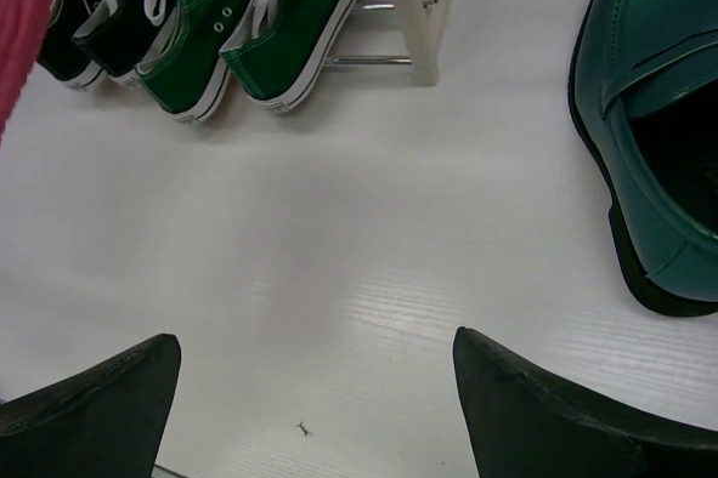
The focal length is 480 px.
Which sits closer to the frame's right border: the silver rod near (333,61) or the loafer near (643,73)? Format: JSON
=> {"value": "the loafer"}
Suppose we store range-from-camera for the silver rod near (333,61) and the loafer near (643,73). Which gets the maximum of the two ranges, the silver rod near (333,61) or the loafer near (643,73)? Format: JSON
=> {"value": "the silver rod"}
Imagine showing someone this image flipped left-to-right; which object would they see farther right, the silver rod near (333,61) or the loafer near (643,73)? Format: JSON
=> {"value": "the silver rod"}
If you set aside whichever of the loafer near (643,73) and the silver rod near (333,61) is farther from the camera, is the loafer near (643,73) what remains? Format: JSON
=> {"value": "yes"}
